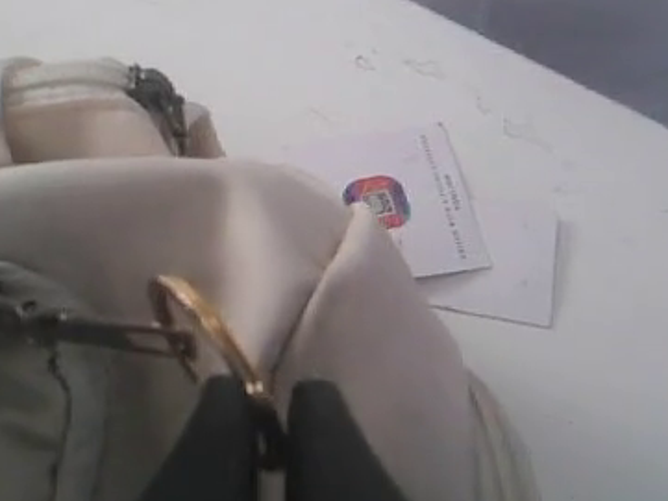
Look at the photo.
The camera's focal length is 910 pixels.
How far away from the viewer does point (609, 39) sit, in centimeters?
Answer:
About 45.5 centimeters.
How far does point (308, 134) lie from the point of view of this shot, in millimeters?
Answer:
Looks like 372 millimeters.
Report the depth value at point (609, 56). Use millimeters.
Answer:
462 millimeters from the camera.
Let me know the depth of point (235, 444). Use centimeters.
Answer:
Its depth is about 9.7 centimeters.
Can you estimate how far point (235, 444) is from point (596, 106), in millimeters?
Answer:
roughly 319 millimeters
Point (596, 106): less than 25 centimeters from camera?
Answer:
nope
